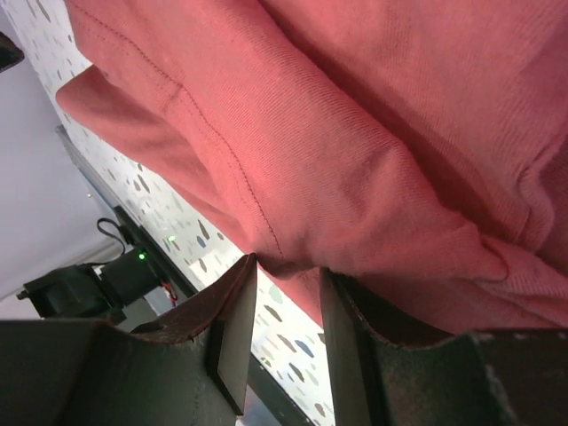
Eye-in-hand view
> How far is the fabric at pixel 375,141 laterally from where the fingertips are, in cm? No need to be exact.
Right: 2 cm.
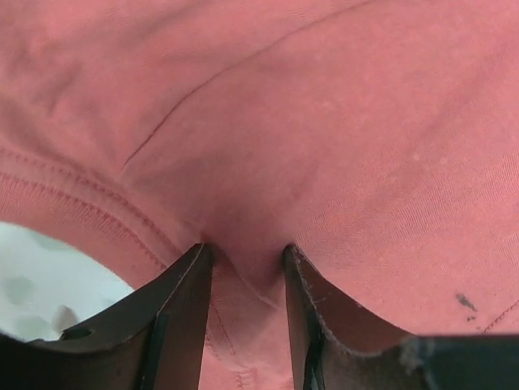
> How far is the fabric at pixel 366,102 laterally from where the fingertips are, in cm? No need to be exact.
Right: 4 cm.
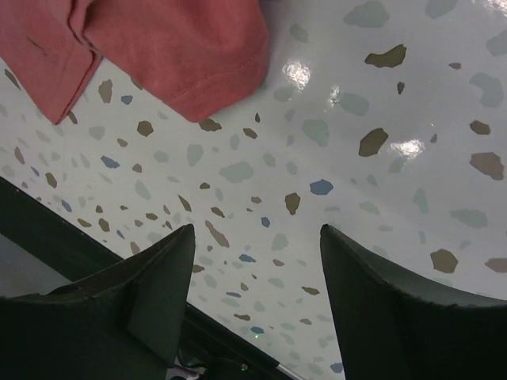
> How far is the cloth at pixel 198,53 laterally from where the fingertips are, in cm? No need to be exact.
Left: 3 cm.
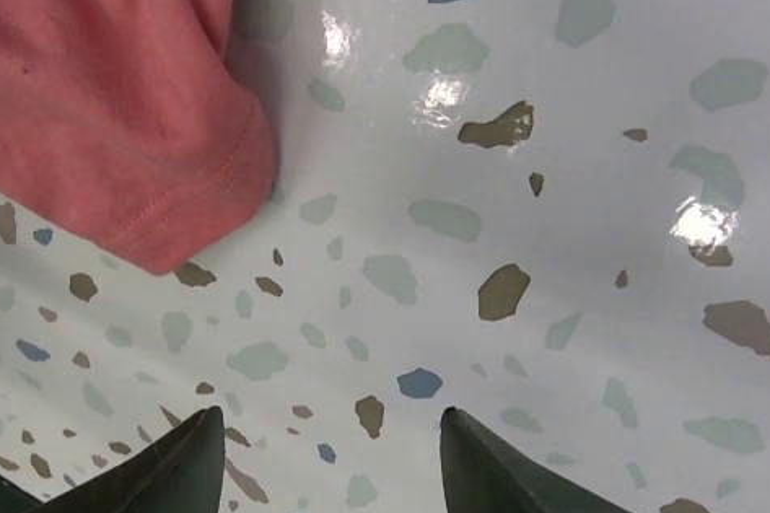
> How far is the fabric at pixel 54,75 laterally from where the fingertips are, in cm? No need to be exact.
Left: 7 cm.
